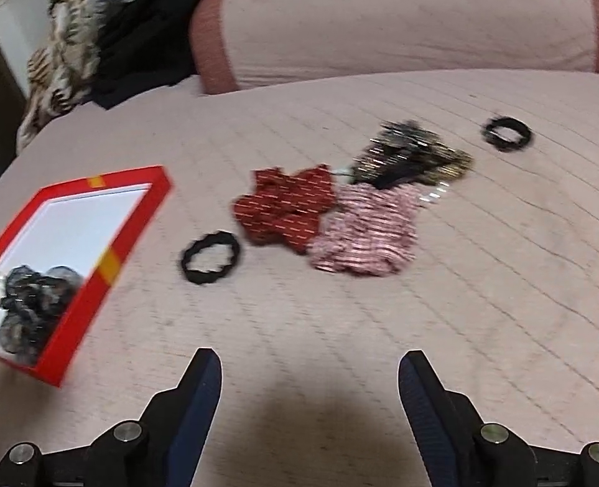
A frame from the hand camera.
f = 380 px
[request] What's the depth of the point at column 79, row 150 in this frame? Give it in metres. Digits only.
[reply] 0.622
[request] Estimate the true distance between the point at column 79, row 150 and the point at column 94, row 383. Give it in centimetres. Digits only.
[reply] 53.0
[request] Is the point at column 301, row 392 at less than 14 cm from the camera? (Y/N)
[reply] N
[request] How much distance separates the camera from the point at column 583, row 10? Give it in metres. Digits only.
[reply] 0.386
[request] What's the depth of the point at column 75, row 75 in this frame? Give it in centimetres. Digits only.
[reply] 77.1
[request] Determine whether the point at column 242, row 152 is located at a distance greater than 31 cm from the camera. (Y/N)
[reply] Y
